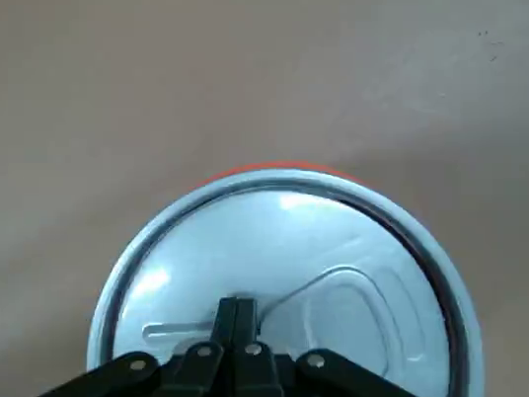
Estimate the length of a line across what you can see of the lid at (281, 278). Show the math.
Actual size: about 14.3 cm
Opposite edges: (119, 260), (455, 298)
Apparent size = sqrt((455 - 119)^2 + (298 - 260)^2) = 338 px
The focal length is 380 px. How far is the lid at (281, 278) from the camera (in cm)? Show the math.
Distance = focal length * actual size / apparent size = 380 * 14.3 / 338 = 16.1 cm
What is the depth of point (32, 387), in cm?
36.5
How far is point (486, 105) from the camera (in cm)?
36.5
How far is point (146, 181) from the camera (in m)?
0.37
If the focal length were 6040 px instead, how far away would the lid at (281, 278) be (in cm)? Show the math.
Distance = focal length * actual size / apparent size = 6040 * 14.3 / 338 = 255.5 cm
